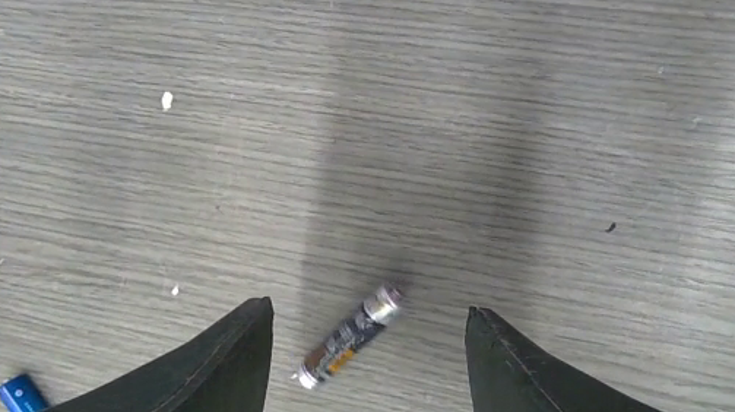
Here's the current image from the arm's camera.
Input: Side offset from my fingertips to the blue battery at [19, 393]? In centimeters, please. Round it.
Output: Left by 13 cm.
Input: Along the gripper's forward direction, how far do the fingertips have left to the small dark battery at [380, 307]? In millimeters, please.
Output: 15 mm.
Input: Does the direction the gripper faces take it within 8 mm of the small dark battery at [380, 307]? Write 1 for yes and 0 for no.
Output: 0
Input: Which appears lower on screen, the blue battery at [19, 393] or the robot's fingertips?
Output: The blue battery at [19, 393].
